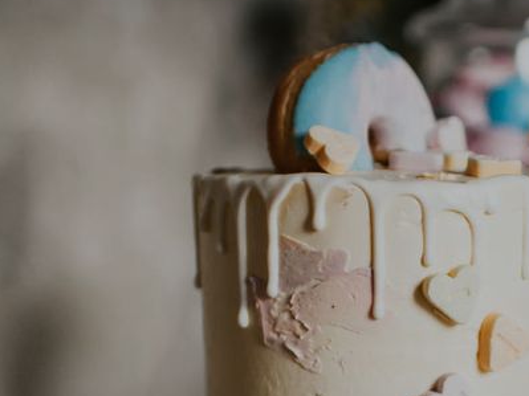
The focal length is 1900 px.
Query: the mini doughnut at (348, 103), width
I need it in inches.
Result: Width-wise, the mini doughnut at (348, 103) comes in at 2.5 in.
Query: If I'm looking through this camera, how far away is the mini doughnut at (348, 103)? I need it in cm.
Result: In camera coordinates, the mini doughnut at (348, 103) has a depth of 75.3 cm.
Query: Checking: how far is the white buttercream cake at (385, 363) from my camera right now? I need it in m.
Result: The z-distance from the camera to the white buttercream cake at (385, 363) is 0.721 m.
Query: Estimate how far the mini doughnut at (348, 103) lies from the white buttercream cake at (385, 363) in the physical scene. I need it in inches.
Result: In the real scene, the white buttercream cake at (385, 363) and the mini doughnut at (348, 103) are separated by 4.3 in, point to point.
